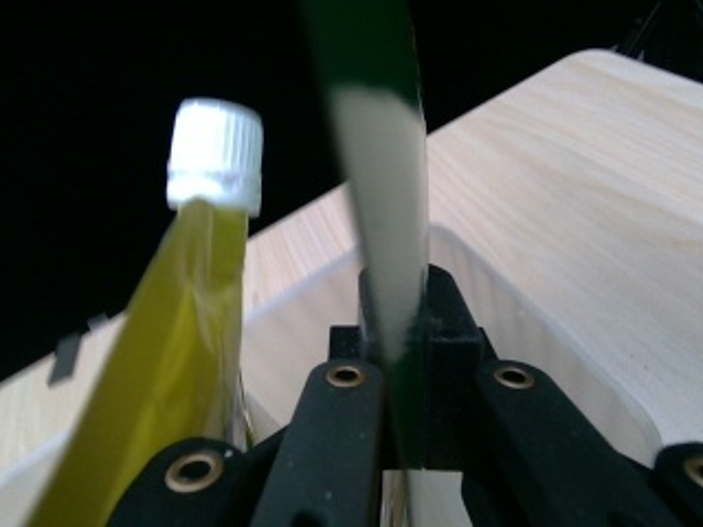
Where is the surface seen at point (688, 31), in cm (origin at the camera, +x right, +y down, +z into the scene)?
(75.0, -51.6, 105.1)

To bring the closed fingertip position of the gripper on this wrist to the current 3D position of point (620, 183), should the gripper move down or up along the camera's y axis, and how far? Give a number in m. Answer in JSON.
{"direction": "up", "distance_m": 0.058}

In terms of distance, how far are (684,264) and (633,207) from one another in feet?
0.163

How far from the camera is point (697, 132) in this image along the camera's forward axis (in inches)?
12.03

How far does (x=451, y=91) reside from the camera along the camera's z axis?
946mm

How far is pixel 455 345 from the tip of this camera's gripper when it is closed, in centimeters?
3.7

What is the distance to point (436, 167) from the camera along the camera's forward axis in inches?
14.92

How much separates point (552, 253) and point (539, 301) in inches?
1.39

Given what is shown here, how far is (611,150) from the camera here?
323mm

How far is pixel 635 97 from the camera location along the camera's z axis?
0.348 meters

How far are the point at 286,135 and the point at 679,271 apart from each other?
27.88 inches

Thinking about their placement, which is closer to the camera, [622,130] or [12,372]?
[622,130]

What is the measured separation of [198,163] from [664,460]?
0.091 m

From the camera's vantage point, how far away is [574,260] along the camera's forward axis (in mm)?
277

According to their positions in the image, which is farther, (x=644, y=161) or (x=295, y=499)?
(x=644, y=161)

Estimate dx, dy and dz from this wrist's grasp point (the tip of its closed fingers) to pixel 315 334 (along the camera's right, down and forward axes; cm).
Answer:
(-2.6, 2.6, 10.8)

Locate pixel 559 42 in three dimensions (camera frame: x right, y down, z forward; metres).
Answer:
(0.440, -0.469, 1.006)

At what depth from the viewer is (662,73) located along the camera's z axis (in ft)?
1.161

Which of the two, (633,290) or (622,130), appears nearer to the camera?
(633,290)

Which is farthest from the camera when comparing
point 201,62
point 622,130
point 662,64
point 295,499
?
point 662,64

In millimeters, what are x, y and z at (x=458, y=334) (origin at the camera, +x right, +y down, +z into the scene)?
(17, 12, 78)

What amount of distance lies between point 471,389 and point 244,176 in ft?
0.207

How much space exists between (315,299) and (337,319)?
1.6 cm

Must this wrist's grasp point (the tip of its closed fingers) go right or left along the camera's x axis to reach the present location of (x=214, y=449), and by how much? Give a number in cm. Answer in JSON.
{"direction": "left", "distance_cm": 2.6}

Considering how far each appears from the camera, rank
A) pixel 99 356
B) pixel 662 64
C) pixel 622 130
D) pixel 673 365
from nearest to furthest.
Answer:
pixel 673 365 < pixel 622 130 < pixel 99 356 < pixel 662 64

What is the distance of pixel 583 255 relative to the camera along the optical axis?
277mm

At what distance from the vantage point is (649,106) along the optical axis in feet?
1.104
